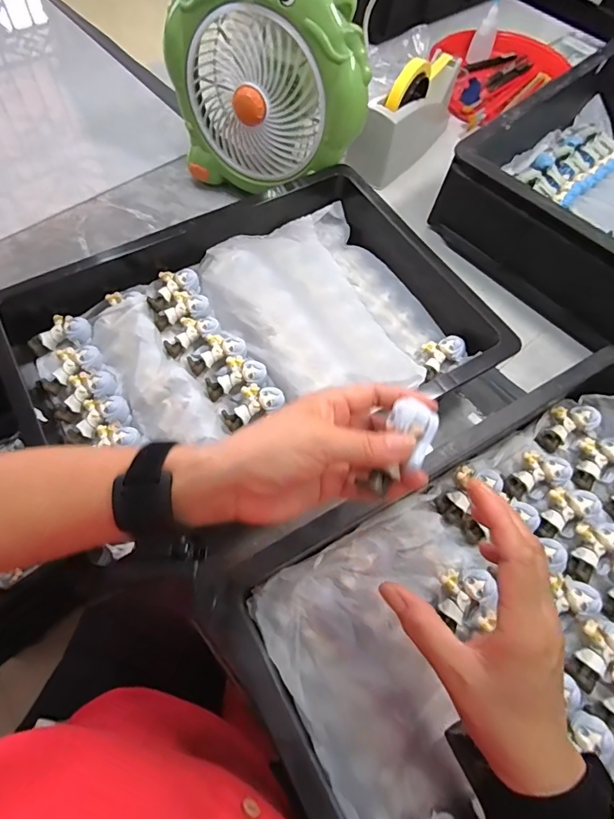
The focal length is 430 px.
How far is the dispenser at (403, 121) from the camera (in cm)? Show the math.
Opposite edges: (460, 61), (356, 172)
True span ≈ 22.1 cm
Apparent span = √((460 − 356)² + (172 − 61)²) = 152 px
Depth = focal length × true span / apparent span = 430 × 22.1 / 152 = 62.5 cm
